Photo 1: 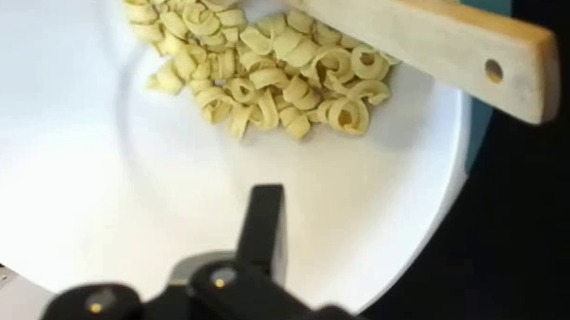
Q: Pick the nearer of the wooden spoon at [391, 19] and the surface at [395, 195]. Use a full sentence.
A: Between the wooden spoon at [391, 19] and the surface at [395, 195], the lens is nearest to the wooden spoon at [391, 19].
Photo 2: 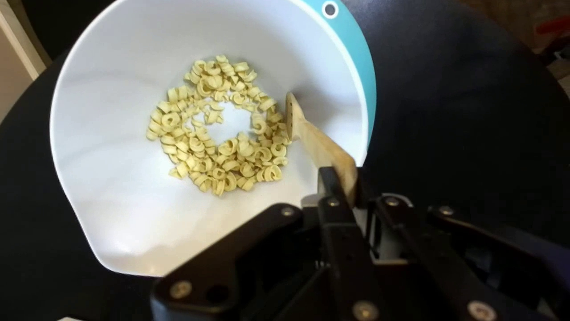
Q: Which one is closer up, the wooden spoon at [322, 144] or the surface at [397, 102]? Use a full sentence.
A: Between the wooden spoon at [322, 144] and the surface at [397, 102], the one that comes first in depth is the wooden spoon at [322, 144].
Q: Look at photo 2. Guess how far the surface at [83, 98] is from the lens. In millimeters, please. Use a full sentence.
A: Seen from the camera, the surface at [83, 98] lies at a depth of 311 mm.
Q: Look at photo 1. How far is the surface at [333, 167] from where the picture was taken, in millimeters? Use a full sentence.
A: The surface at [333, 167] lies at roughly 385 mm from the camera.
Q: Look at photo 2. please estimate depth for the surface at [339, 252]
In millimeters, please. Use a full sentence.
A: The camera is separated from the surface at [339, 252] by 92 mm.
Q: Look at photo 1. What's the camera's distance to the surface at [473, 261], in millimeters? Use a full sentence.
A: From where the picture was taken, the surface at [473, 261] is about 435 mm away.
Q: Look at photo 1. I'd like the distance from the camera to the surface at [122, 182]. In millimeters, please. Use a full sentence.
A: Along the camera's viewing axis, the surface at [122, 182] is 413 mm out.
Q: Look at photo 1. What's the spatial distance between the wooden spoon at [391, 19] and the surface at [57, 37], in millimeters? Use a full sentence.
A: As the crow flies, the wooden spoon at [391, 19] to the surface at [57, 37] is 247 mm.
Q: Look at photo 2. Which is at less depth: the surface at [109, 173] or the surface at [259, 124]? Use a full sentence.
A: Depth-wise, of the surface at [109, 173] and the surface at [259, 124], the nearer is the surface at [109, 173].
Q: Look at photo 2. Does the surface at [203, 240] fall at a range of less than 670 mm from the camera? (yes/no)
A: yes
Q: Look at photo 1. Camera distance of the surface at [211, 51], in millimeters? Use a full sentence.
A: Judging by eye, the surface at [211, 51] is 436 mm from the camera.
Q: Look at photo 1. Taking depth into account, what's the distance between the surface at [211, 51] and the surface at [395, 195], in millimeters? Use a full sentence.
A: Going straight from the surface at [211, 51] to the surface at [395, 195] covers 174 mm.
